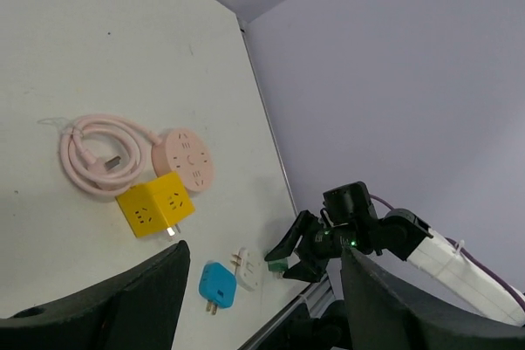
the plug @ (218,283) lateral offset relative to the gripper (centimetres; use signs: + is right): -8.6
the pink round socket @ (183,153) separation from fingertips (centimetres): 38.8
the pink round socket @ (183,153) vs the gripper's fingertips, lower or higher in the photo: higher
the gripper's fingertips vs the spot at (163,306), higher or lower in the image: higher
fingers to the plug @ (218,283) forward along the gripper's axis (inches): 6.4
